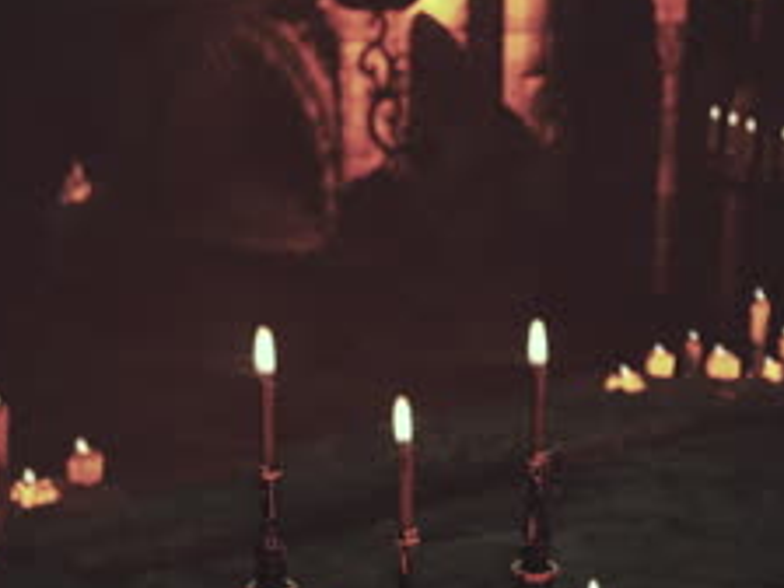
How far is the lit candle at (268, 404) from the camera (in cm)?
246.1
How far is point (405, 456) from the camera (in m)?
2.271
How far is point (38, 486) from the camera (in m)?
5.574
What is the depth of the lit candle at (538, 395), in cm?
255.5
